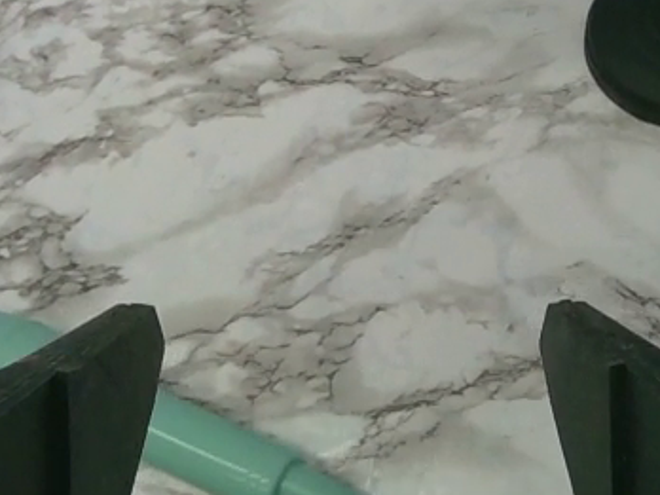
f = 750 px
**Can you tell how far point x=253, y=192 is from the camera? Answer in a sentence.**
Point x=253, y=192 appears at a camera distance of 41.7 cm.

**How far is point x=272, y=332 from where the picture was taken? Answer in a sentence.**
The camera sees point x=272, y=332 at a depth of 38.1 cm.

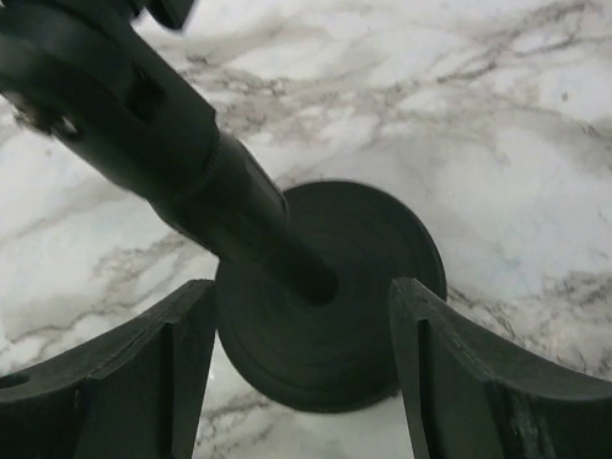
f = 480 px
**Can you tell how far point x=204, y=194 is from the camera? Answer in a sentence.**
Point x=204, y=194 appears at a camera distance of 12.0 cm.

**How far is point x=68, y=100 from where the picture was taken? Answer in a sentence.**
The camera sees point x=68, y=100 at a depth of 8.6 cm.

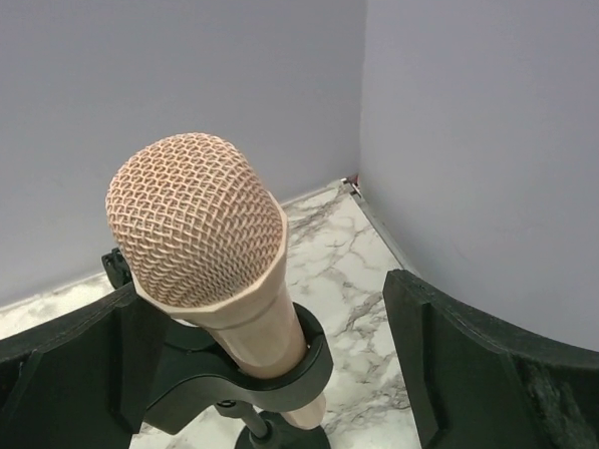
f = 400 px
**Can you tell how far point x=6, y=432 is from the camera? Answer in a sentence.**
Point x=6, y=432 appears at a camera distance of 6.3 cm.

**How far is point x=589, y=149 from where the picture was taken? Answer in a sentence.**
The camera sees point x=589, y=149 at a depth of 28.5 cm.

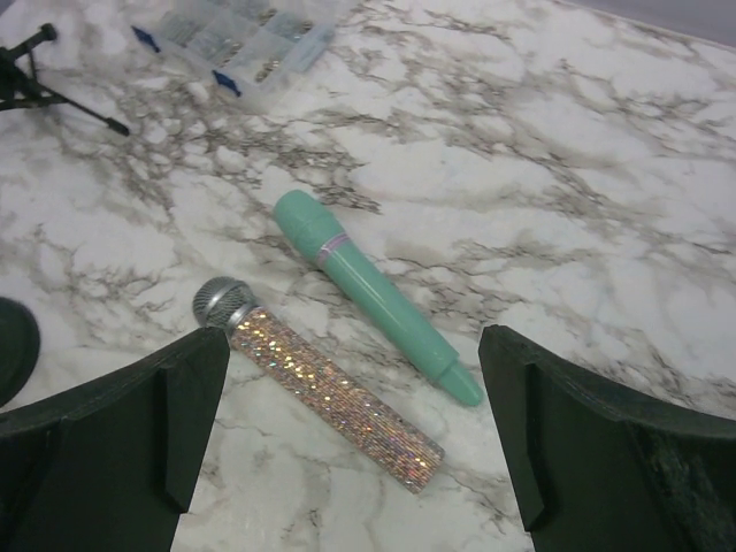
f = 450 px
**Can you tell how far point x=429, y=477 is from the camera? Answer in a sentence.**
Point x=429, y=477 appears at a camera distance of 31.4 cm.

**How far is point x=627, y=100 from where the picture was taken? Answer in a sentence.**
The camera sees point x=627, y=100 at a depth of 45.2 cm.

